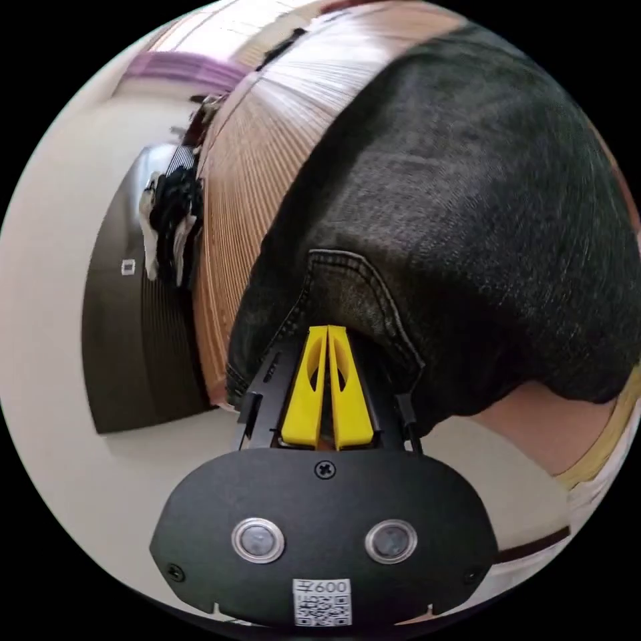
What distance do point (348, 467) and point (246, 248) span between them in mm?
368

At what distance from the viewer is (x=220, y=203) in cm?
45.8

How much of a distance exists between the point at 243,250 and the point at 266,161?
19.5 cm

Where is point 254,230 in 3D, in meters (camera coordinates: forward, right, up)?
(0.303, -0.125, 0.173)

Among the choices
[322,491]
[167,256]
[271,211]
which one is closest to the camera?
[322,491]

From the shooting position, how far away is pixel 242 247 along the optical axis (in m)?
0.34

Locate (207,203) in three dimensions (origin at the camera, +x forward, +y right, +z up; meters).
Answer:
(0.565, -0.456, 0.484)

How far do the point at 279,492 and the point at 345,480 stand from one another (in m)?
0.02

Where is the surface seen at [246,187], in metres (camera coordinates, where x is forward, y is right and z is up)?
(0.337, -0.174, 0.314)

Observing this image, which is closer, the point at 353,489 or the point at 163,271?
the point at 353,489

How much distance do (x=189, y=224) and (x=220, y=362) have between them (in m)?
0.57

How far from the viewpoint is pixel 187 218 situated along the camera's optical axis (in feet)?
1.82

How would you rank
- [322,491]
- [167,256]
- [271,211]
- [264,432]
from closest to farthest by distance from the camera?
[322,491], [264,432], [271,211], [167,256]

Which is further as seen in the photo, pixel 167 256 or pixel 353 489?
pixel 167 256

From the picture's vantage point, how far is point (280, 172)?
0.25m

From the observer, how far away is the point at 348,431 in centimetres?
6.4

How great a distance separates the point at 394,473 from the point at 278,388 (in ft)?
0.19

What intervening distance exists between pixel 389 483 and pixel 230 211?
54.5 cm

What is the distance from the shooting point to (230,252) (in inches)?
15.08

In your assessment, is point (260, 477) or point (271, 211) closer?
point (260, 477)

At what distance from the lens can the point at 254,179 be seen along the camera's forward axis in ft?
1.02

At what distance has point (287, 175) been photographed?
0.24 m

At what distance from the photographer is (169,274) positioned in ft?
2.49
